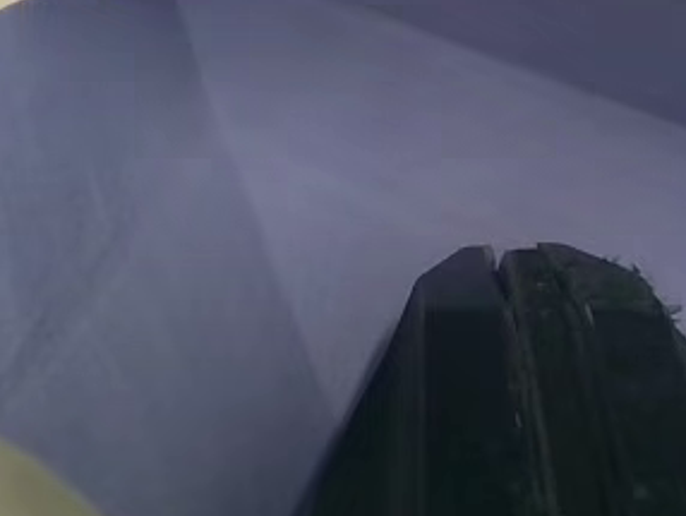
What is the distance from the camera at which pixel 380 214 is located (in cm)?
10.8

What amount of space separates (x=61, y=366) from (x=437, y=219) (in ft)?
0.141

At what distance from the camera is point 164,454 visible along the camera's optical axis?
88 millimetres

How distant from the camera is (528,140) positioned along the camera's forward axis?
0.113 metres

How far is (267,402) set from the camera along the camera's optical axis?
93 mm

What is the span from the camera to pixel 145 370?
0.092m

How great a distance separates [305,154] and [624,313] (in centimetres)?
5.0

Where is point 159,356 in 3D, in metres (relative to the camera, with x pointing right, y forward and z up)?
(-0.017, 0.093, -0.009)

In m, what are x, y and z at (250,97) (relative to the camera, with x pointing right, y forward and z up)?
(-0.011, 0.113, 0.019)

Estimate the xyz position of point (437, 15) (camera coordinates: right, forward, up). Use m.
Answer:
(0.012, 0.118, 0.031)

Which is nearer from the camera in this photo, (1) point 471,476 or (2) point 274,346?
(1) point 471,476

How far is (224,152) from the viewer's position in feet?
0.355

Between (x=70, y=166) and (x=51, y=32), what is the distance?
0.018m

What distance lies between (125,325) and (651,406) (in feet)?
0.170

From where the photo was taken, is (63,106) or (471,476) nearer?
(471,476)

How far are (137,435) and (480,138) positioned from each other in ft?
0.172

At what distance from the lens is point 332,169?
110 millimetres

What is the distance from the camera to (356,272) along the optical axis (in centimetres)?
10.3

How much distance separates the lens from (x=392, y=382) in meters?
0.071

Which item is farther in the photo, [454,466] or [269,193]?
[269,193]

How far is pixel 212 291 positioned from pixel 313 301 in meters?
0.010
